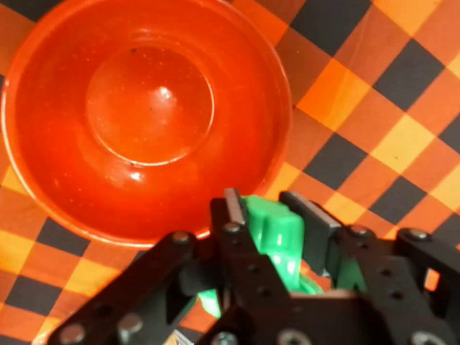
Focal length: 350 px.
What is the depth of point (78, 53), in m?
0.209
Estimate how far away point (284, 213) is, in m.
0.149
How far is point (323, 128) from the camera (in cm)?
26.8
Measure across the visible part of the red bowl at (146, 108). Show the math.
Physical span ≈ 15.7 cm
Opposite edges: (1, 123), (289, 123)
Span in pixels = 289 - 1 = 288 px
